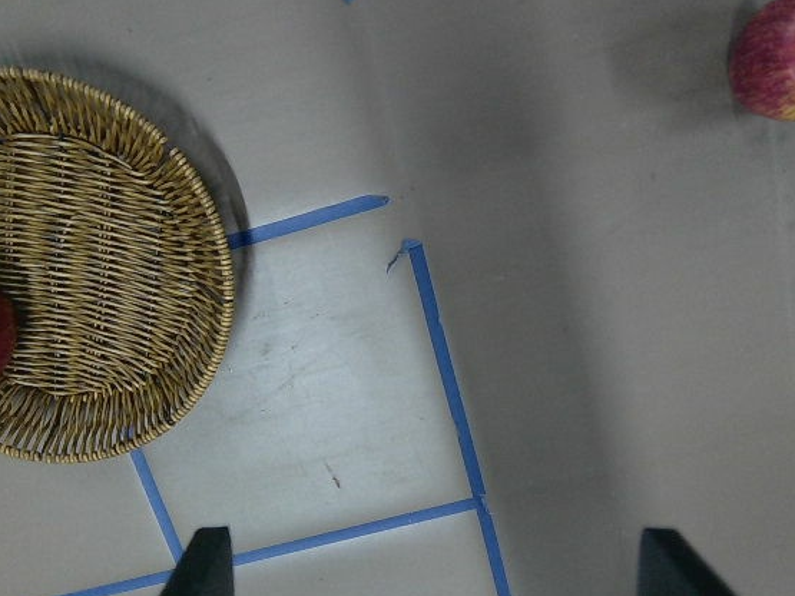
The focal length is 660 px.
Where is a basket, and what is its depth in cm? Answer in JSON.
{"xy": [45, 191], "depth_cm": 42.2}
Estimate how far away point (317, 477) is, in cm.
48.7
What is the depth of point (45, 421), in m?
0.458
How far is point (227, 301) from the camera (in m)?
0.421
